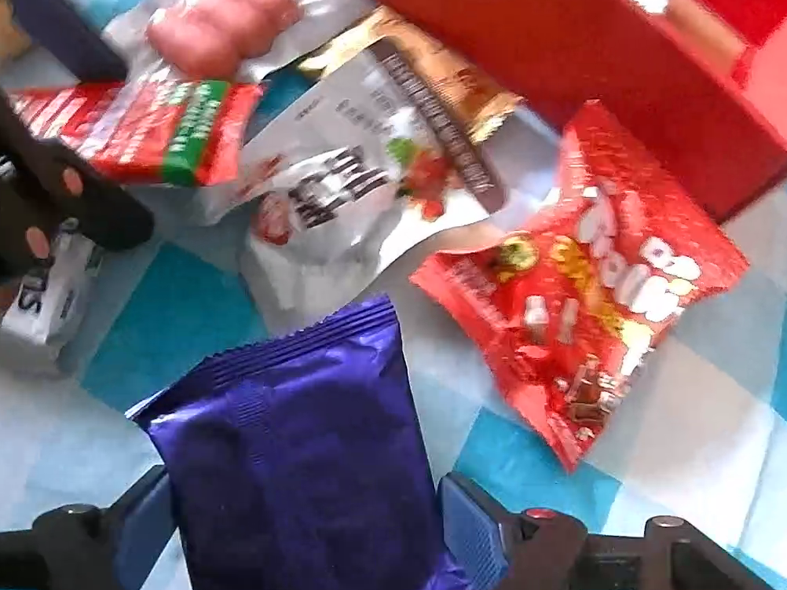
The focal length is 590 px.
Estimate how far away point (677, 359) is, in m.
0.172
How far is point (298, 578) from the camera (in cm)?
12.1
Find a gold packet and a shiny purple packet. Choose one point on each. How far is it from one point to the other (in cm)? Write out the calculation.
Gold packet: pixel (477, 101), depth ≈ 17.7 cm
Shiny purple packet: pixel (307, 513), depth ≈ 12.4 cm
Difference in the image plane ≈ 13.0 cm
Depth difference = 17.7 - 12.4 = 5.3 cm
Total distance = sqrt(difference in the image plane^2 + depth difference^2) = sqrt(13.0^2 + 5.3^2) = 14.0 cm
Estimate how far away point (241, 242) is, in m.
0.177
